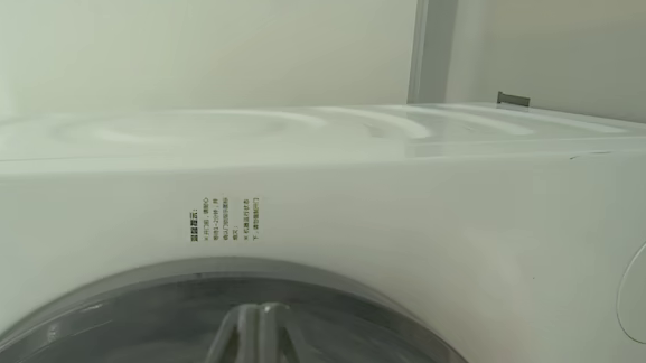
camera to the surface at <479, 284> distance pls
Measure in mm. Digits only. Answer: 438
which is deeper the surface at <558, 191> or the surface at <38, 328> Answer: surface at <558, 191>
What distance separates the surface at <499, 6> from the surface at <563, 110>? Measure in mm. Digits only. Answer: 251
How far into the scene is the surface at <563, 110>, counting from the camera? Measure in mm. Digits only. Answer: 789
